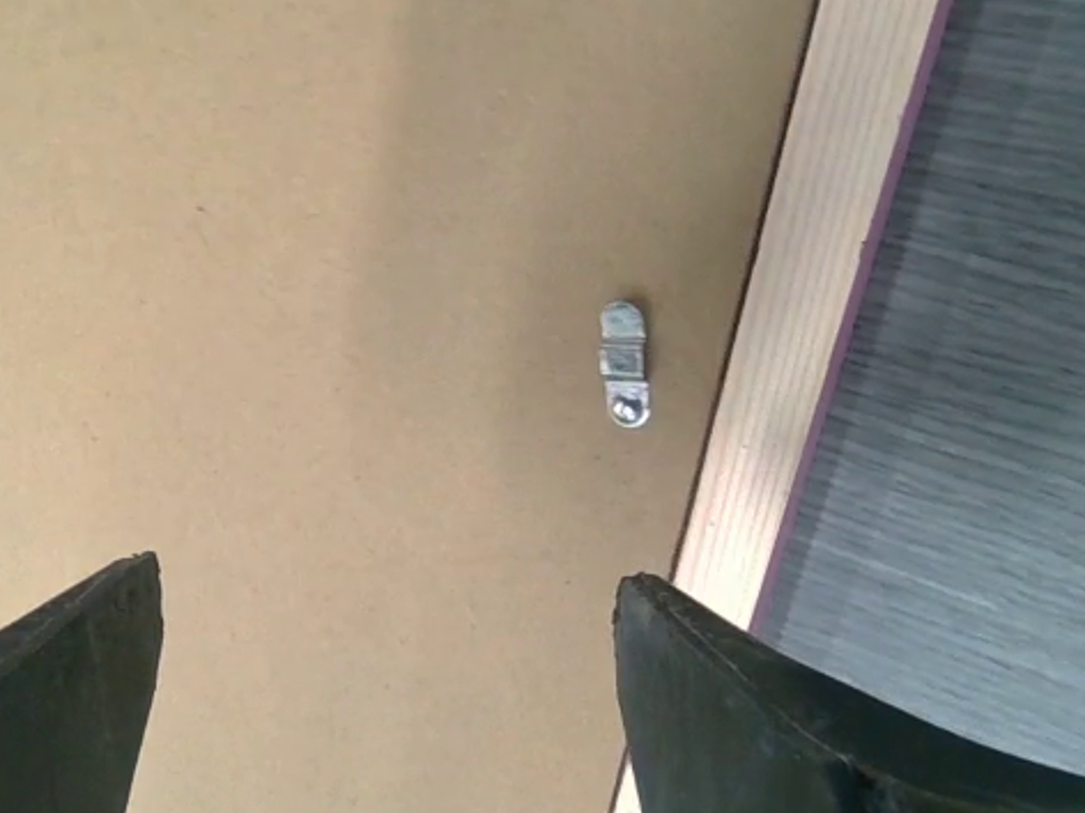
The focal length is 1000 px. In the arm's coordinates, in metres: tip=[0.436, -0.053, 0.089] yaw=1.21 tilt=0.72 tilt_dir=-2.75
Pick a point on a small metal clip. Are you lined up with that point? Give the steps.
Small metal clip: pixel (619, 357)
Where the gripper would land if it went straight down: (566, 445)
Error right in the image ≈ 0.010 m
Error up in the image ≈ 0.021 m
Image right, in the arm's axes = (cos(yaw), sin(yaw)) = (cos(1.21), sin(1.21)) = (0.353, 0.936)
Image up, in the arm's axes = (-sin(yaw), cos(yaw)) = (-0.936, 0.353)
Move = error right × image right + error up × image up = 0.010 × (0.353, 0.936) + 0.021 × (-0.936, 0.353) = (-0.016, 0.017) m
New position = tip + move = (0.436, -0.053) + (-0.016, 0.017) = (0.420, -0.036) m
Distance to move = √((-0.016)² + 0.017²) = 0.023 m
Lined up (within 0.02 m)? 0.023 ≥ 0.02, so no
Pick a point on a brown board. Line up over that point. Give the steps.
Brown board: pixel (254, 173)
Where the gripper would land if it went straight down: (566, 445)
Error right in the image ≈ -0.081 m
Error up in the image ≈ 0.051 m
Image right, in the arm's axes = (cos(yaw), sin(yaw)) = (cos(1.21), sin(1.21)) = (0.353, 0.936)
Image up, in the arm's axes = (-sin(yaw), cos(yaw)) = (-0.936, 0.353)
Move = error right × image right + error up × image up = -0.081 × (0.353, 0.936) + 0.051 × (-0.936, 0.353) = (-0.076, -0.058) m
New position = tip + move = (0.436, -0.053) + (-0.076, -0.058) = (0.360, -0.111) m
Distance to move = √((-0.076)² + (-0.058)²) = 0.096 m
Lined up before moving (within 0.02 m)? 0.096 ≥ 0.02, so no
